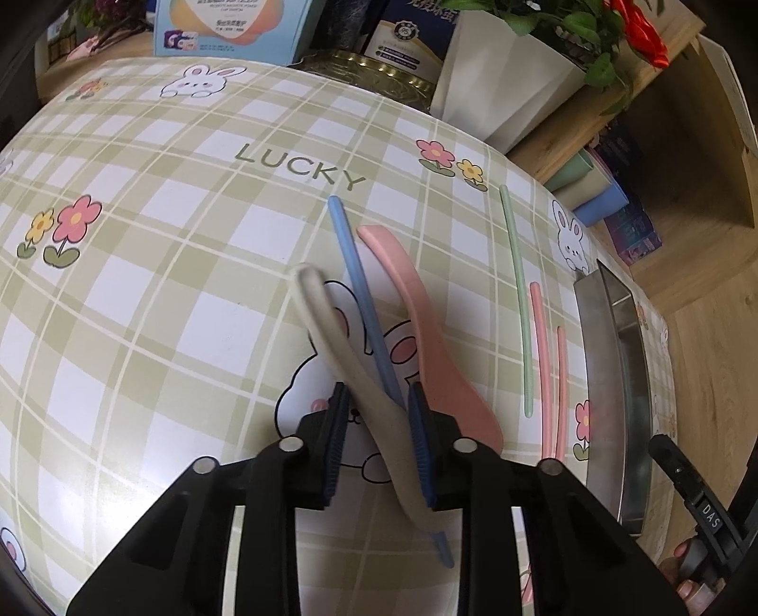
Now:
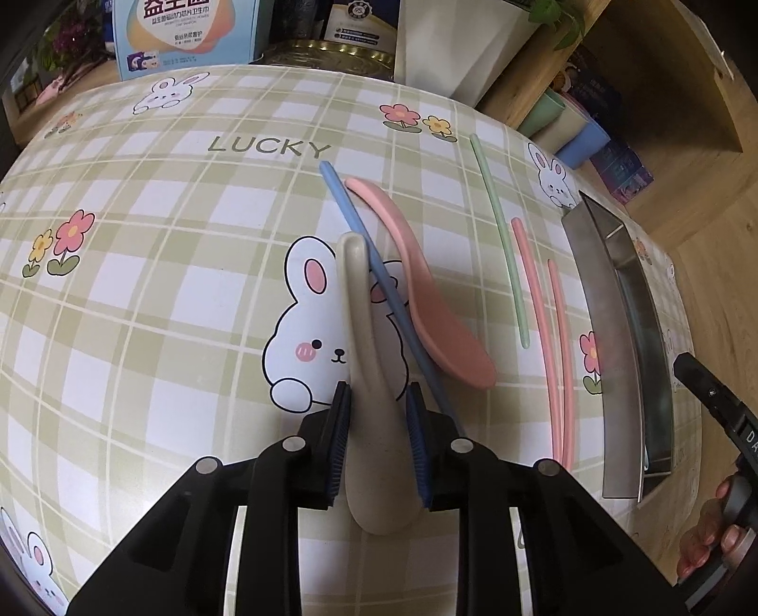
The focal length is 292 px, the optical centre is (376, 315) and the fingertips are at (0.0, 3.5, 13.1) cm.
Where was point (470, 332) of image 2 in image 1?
[481, 400]
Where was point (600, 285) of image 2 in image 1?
[603, 356]
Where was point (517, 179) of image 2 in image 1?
[538, 237]
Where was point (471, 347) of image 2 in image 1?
[480, 414]
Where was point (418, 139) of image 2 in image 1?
[451, 184]
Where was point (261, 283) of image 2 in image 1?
[280, 327]
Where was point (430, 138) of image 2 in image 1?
[463, 184]
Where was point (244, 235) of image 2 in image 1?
[265, 267]
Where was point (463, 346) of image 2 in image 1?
[472, 414]
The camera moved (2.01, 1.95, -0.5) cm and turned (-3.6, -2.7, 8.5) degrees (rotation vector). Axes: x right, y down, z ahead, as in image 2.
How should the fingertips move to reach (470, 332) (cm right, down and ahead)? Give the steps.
Match in image 1: (481, 400)
Lens distortion: too large to triangulate
Depth ~ 15.3 cm
Right of the camera ~ 5.1 cm
Down from the camera ~ 1.0 cm
From the fingertips = (right, down, depth) - fingertips = (5.1, 1.0, 15.3) - (0.0, 3.5, 13.1) = (5.1, -2.5, 2.2) cm
Between the fingers? no
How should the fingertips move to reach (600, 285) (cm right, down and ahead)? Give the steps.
Match in image 1: (603, 356)
Lens distortion: too large to triangulate
Depth ~ 19.5 cm
Right of the camera ~ 19.2 cm
Down from the camera ~ -2.5 cm
From the fingertips = (right, down, depth) - fingertips = (19.2, -2.5, 19.5) - (0.0, 3.5, 13.1) = (19.2, -6.0, 6.4) cm
Between the fingers? no
